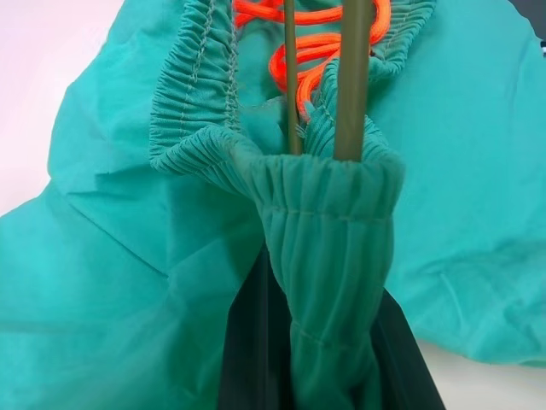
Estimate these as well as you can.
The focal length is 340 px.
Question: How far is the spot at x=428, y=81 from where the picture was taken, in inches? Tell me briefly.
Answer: Looking through the camera, the spot at x=428, y=81 is about 5 in away.

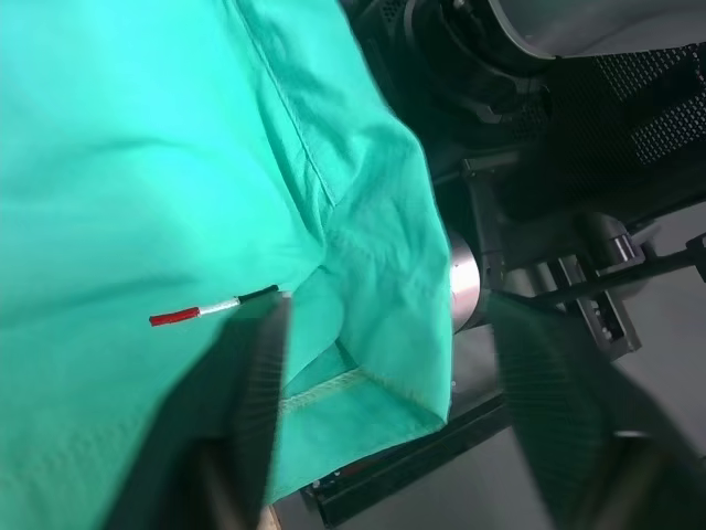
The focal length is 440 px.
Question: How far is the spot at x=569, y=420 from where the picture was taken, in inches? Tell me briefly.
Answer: Looking through the camera, the spot at x=569, y=420 is about 3 in away.

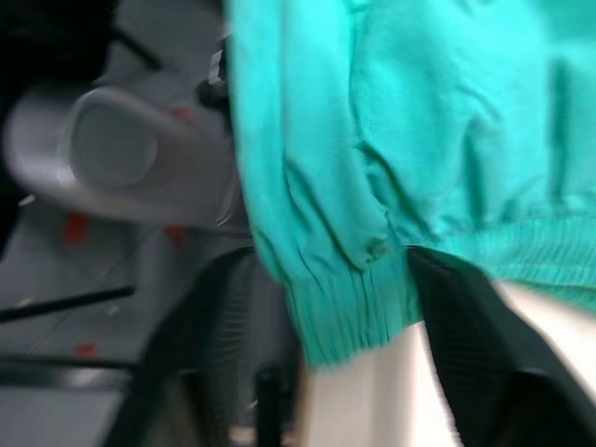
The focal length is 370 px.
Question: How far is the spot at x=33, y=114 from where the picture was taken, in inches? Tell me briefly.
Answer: Looking through the camera, the spot at x=33, y=114 is about 10 in away.

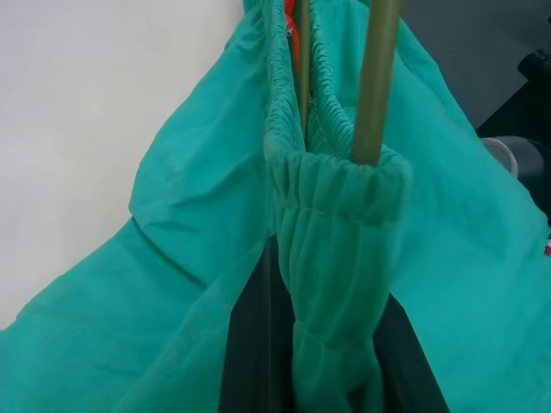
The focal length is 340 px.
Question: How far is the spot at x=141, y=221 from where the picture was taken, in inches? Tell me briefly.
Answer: Looking through the camera, the spot at x=141, y=221 is about 6 in away.

